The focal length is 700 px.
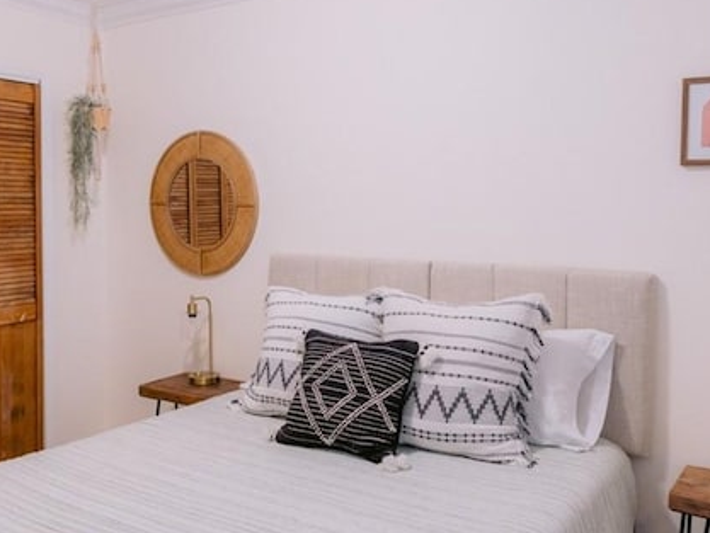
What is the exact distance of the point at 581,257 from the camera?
8.28ft

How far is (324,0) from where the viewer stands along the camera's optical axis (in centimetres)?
298

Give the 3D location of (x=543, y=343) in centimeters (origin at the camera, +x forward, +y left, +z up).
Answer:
(240, -63, -25)

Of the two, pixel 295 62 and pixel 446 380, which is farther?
pixel 295 62

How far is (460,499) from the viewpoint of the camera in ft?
6.22

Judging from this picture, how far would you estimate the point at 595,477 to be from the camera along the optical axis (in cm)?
208

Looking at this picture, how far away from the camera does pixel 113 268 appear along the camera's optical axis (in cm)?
380

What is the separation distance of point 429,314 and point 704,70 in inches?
46.6

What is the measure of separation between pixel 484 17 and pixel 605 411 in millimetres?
1471

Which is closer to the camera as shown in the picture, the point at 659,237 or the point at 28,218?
the point at 659,237

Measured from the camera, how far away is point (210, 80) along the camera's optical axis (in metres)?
3.35

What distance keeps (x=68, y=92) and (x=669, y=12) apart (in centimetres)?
282

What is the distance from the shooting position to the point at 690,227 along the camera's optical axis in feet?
7.68

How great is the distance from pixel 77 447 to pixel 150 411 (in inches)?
57.7

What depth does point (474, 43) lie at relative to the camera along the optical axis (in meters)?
2.66

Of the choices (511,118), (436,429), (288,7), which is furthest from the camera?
(288,7)

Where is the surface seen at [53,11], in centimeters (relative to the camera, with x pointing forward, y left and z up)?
(342, 152, 129)

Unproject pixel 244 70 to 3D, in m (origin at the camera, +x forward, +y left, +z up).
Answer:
(3.24, 0.52, 0.92)

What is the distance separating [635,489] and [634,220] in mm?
895

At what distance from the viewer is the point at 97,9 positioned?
3.59 m

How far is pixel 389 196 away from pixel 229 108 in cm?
97

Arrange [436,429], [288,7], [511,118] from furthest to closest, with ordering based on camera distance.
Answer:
[288,7] > [511,118] > [436,429]
